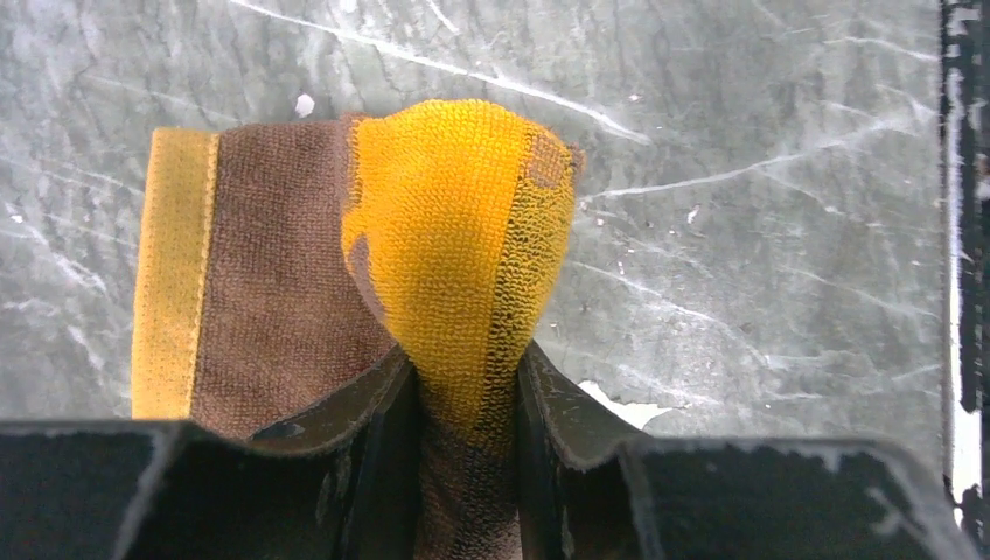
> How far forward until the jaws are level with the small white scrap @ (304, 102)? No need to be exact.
Approx. 0.08 m.
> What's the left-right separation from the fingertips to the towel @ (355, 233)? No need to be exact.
0.03 m left.
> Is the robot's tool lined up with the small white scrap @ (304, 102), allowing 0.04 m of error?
Nope.
